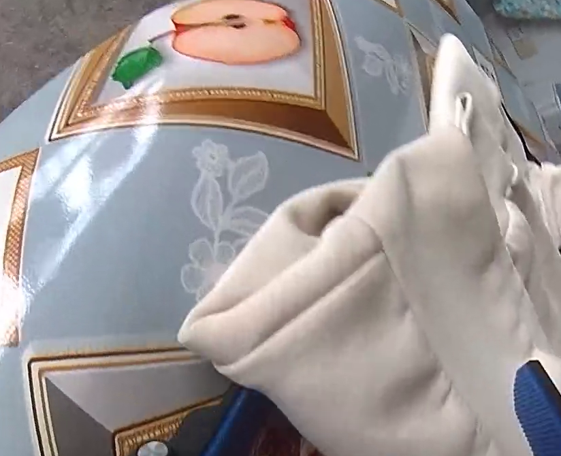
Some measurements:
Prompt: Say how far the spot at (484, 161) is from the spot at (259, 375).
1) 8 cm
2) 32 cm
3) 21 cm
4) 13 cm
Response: 3)

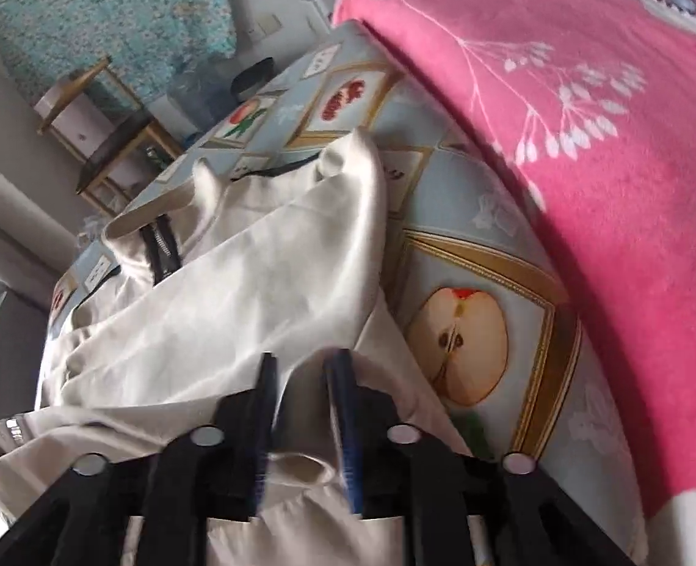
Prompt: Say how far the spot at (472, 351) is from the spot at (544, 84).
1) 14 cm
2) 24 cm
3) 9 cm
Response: 2)

